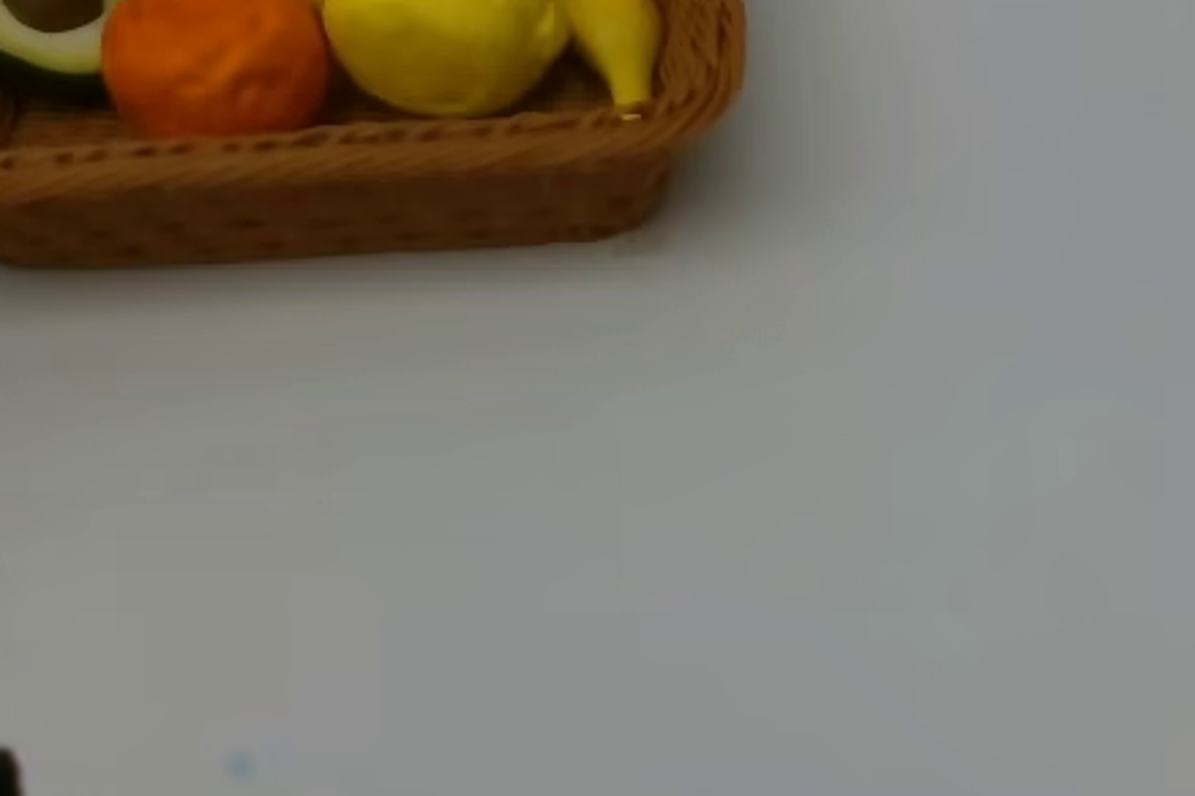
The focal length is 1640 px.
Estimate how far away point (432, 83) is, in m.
0.549
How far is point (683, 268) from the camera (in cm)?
54.4
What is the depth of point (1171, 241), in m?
0.532
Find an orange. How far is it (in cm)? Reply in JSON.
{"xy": [214, 47], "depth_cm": 53.8}
